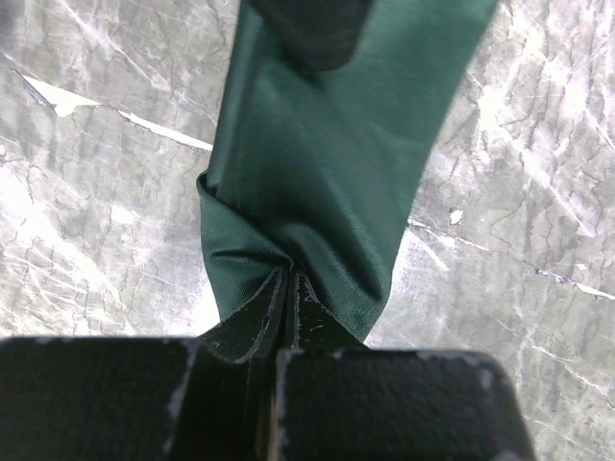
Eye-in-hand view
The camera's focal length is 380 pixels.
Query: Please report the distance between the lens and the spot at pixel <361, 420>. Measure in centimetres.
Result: 3.0 centimeters.
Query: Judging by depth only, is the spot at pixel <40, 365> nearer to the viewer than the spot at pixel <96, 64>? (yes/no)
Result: Yes.
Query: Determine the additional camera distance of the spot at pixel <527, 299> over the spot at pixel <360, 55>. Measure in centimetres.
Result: 2.5 centimeters.
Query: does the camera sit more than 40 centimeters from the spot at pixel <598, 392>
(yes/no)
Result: No.
